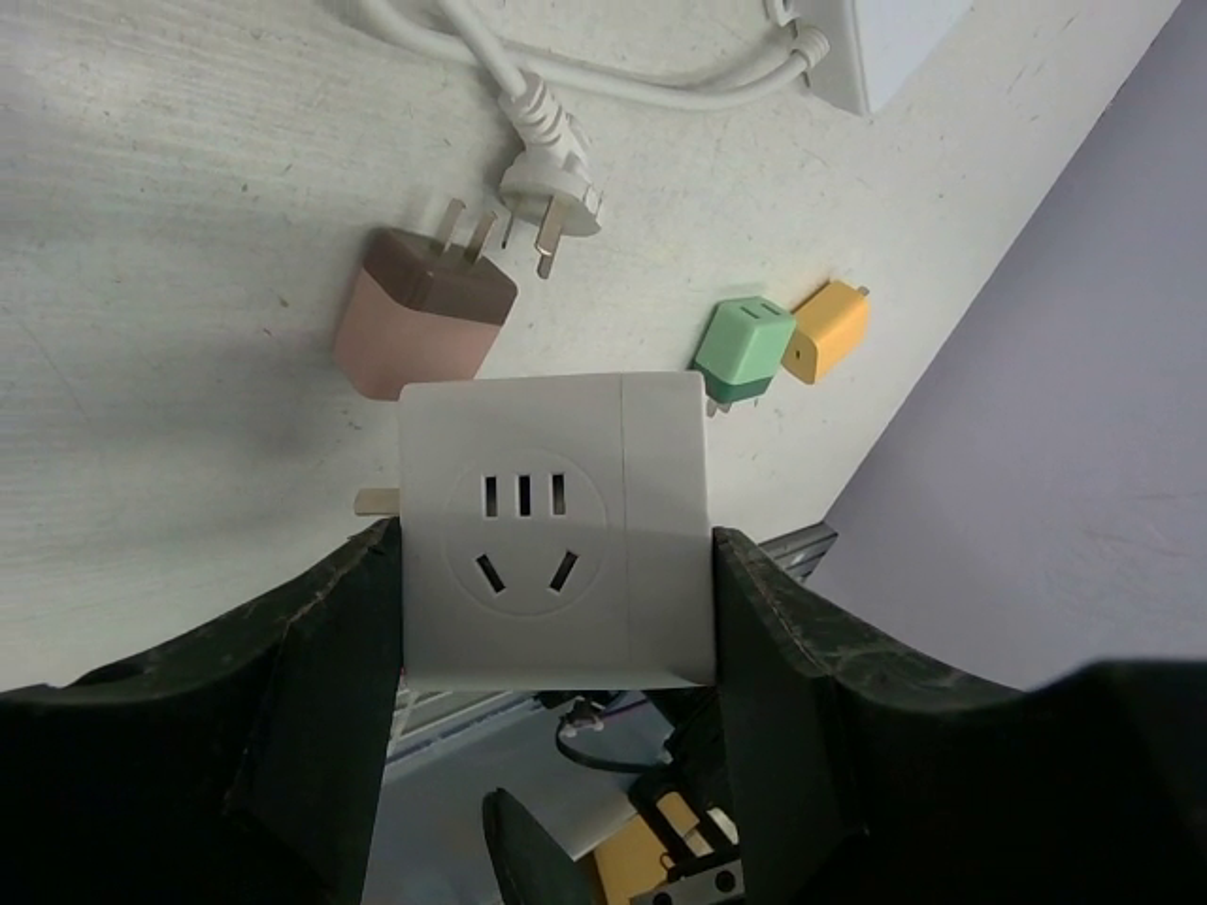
Query: If someone said the green plug at (747,334) is farther from the camera than the white cube socket adapter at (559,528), would they be right or wrong?
Result: right
Query: Compared with the white cube socket adapter, does the green plug at (747,334) have more room between it and the photo's bottom edge?
Result: yes
Query: In image pixel coordinates, with x growing rightward, does the white cube socket adapter have a larger x value than the yellow plug at (832,321)?
Result: no
Query: If someone said the green plug at (747,334) is farther from the camera than the white cube socket adapter, would they be right or wrong?
Result: right
Query: Rotating the picture 90 degrees counterclockwise, which would sit farther right, the green plug at (747,334) or the white cube socket adapter?
Result: the white cube socket adapter
Query: Putting the green plug at (747,334) and the white cube socket adapter in a lunchbox without changing their sideways order in the image, on which side does the white cube socket adapter end up: left or right?
Result: left
